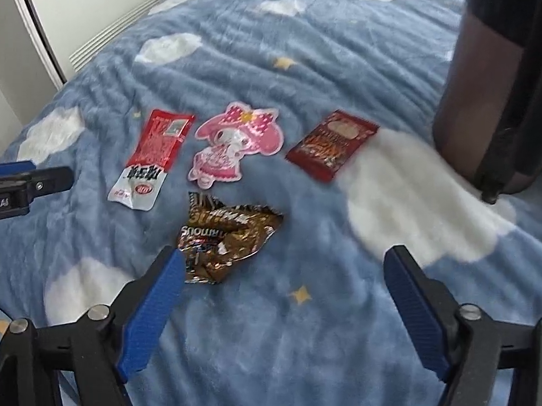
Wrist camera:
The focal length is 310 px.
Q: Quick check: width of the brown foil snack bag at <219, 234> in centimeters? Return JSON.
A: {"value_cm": 6.5}
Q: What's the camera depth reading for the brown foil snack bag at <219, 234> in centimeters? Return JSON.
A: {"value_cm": 24.1}
